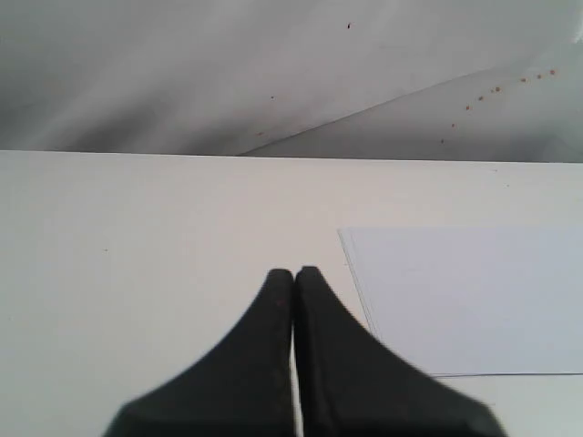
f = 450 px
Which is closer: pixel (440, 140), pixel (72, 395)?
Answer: pixel (72, 395)
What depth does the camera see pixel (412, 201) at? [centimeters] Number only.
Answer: 60.4
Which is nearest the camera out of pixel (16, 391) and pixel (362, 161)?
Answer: pixel (16, 391)
